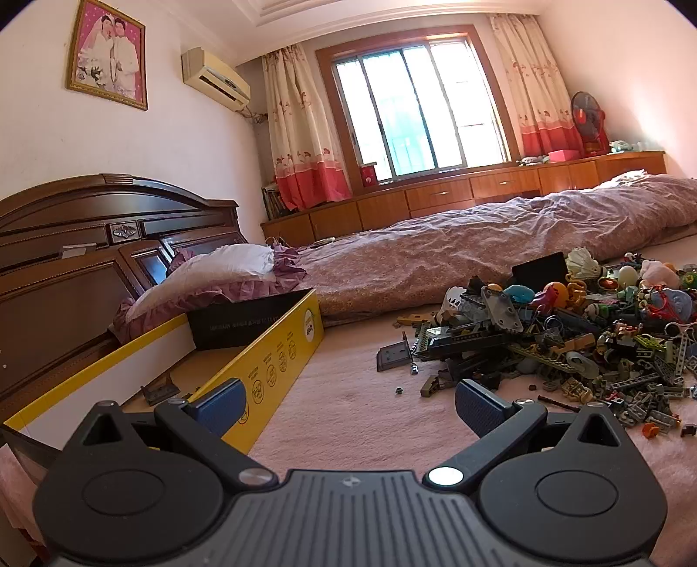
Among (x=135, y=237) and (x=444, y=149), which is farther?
(x=444, y=149)

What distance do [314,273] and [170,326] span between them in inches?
13.54

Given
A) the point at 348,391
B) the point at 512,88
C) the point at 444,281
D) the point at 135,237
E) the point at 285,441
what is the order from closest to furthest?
the point at 285,441, the point at 348,391, the point at 444,281, the point at 135,237, the point at 512,88

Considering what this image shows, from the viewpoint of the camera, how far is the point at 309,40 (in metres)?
2.380

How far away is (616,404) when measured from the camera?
199 millimetres

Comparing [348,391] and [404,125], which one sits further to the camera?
[404,125]

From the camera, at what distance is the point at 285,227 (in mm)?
2585

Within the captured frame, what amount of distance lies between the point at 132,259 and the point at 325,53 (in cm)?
281.5

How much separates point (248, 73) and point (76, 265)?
280.9 cm

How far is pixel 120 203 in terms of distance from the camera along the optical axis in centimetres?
103.9

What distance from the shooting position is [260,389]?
0.348 meters

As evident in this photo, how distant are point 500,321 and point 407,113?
2976 millimetres

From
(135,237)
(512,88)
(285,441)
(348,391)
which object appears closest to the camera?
(285,441)

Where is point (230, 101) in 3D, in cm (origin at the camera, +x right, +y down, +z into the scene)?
(-100.5, -166.4, 215.3)

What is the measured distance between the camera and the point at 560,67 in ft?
6.644

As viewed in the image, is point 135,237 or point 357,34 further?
point 357,34

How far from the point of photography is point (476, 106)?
99.32 inches

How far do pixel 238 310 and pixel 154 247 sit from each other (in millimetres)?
816

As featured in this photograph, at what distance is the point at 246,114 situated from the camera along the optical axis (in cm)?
253.2

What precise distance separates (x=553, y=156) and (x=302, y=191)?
219.3cm

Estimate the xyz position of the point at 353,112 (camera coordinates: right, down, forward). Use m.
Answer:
(0.014, -1.824, 2.719)

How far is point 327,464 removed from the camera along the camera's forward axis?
261mm

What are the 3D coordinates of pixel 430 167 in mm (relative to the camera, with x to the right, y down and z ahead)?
(735, -1278, 2796)
